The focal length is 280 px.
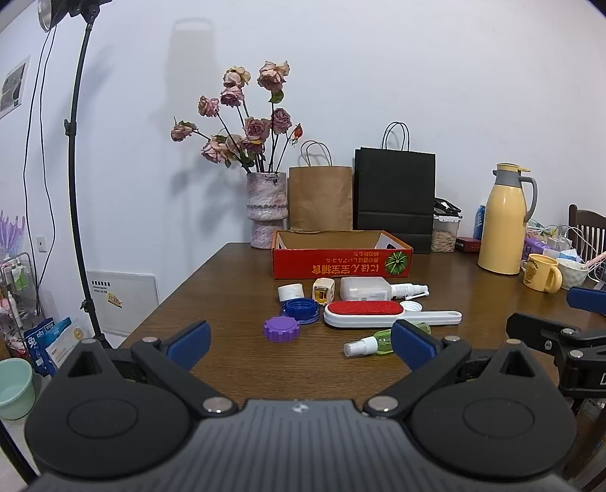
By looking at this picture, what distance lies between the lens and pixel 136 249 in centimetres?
102.7

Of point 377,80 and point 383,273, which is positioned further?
point 377,80

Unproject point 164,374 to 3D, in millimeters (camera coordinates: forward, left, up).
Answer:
(69, 40, -35)

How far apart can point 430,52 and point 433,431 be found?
3.836 feet

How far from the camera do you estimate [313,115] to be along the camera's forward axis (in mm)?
875

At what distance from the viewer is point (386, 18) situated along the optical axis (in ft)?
2.46

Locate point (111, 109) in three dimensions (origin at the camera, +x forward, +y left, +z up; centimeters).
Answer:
(87.2, 79.8, 59.8)

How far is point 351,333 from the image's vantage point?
40.9 centimetres

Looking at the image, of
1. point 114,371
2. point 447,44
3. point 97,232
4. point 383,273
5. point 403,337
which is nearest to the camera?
point 114,371

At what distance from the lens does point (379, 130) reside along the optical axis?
2.881ft

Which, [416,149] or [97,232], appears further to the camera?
[97,232]

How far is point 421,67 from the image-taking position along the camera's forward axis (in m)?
0.80

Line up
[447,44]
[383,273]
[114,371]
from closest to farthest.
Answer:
[114,371]
[383,273]
[447,44]

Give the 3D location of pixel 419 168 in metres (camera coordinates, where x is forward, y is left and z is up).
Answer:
(0.802, -0.367, 0.263)

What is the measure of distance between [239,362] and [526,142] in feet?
4.26

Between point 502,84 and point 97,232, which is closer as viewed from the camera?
point 502,84

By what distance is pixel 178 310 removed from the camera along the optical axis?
0.47 m

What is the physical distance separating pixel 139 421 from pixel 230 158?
0.82m

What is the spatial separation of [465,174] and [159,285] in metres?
1.29

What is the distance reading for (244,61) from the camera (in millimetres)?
826

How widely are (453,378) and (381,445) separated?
45 millimetres

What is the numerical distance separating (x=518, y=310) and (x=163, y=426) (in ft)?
2.05

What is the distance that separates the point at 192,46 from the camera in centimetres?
80.5
